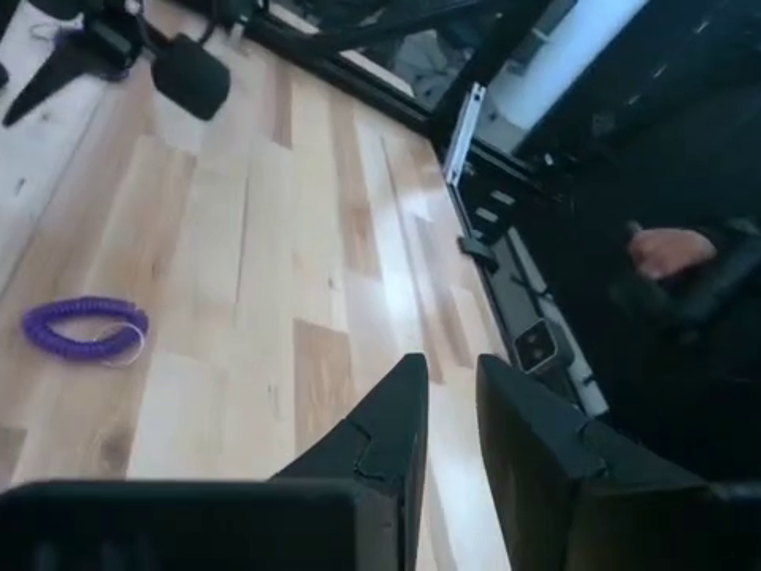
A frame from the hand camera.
Give the depth of the purple keychain at <84, 329> relative to the camera.
a: 0.284 metres
b: 0.420 metres
c: 0.192 metres
a
Is the purple keychain at <84, 329> sitting left or right of the fingertips?
a: right
b: left
b
